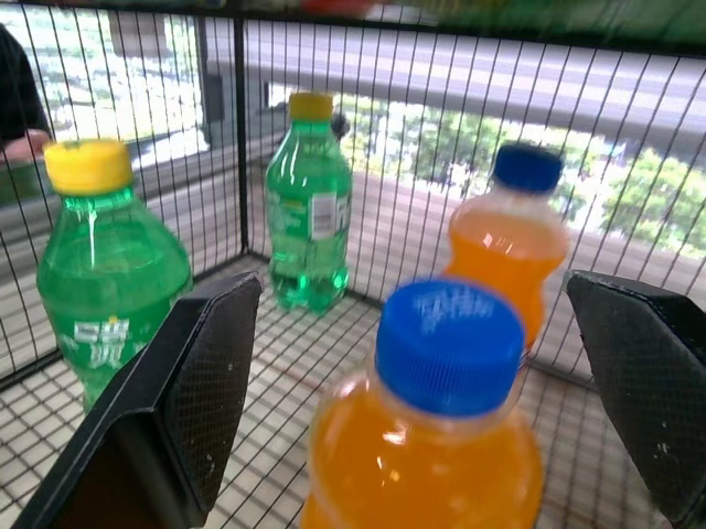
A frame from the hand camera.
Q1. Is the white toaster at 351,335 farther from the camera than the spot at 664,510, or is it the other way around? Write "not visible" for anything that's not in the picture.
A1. not visible

Q2. Can you see a blue cap? True or false?
A2. True.

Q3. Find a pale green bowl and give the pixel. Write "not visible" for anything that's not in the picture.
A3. not visible

